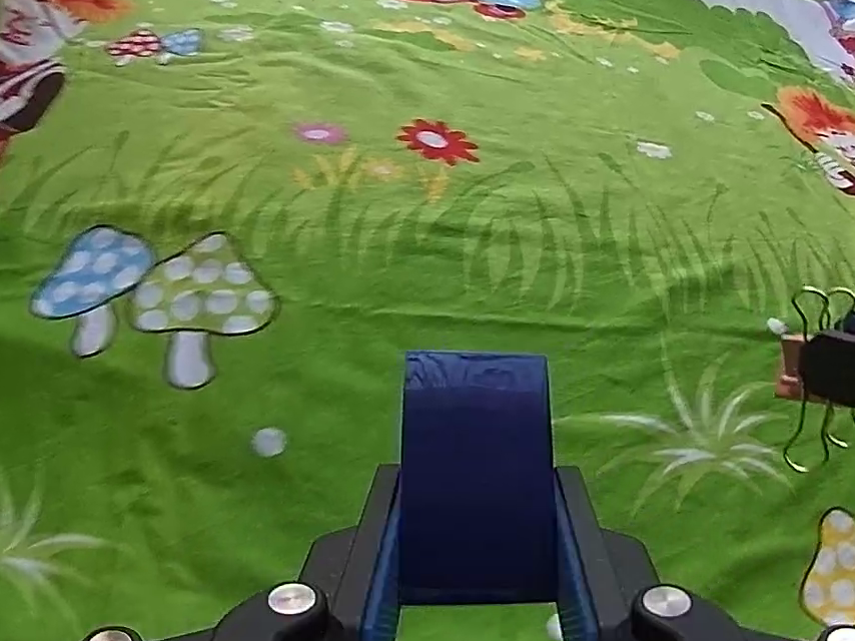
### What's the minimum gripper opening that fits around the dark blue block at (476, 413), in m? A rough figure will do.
0.03 meters, roughly.

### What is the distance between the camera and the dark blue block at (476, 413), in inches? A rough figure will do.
It's about 4 inches away.

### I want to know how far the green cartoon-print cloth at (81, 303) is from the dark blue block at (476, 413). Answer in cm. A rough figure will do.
Roughly 18 centimeters.

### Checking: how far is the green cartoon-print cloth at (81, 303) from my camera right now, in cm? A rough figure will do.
Roughly 20 centimeters from the viewpoint.

